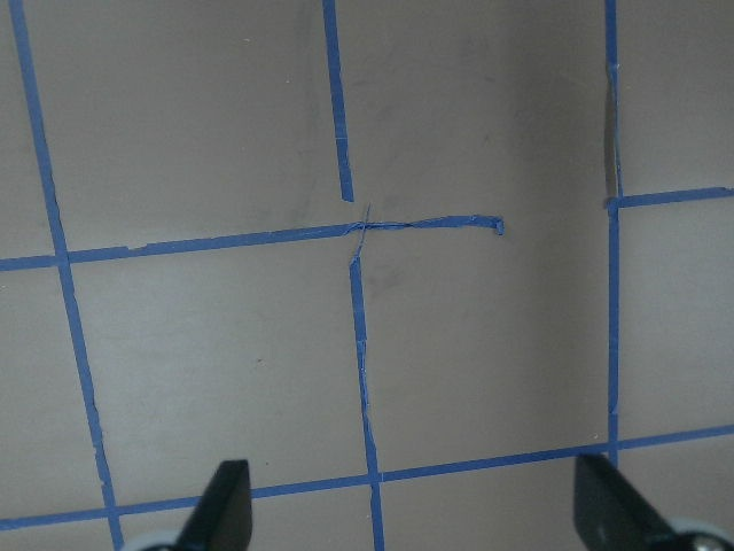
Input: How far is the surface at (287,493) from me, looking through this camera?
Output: 504 mm
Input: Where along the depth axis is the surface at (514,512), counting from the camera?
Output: 528 mm
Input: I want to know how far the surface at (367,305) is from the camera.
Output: 476 mm
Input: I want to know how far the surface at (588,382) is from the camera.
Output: 508 mm
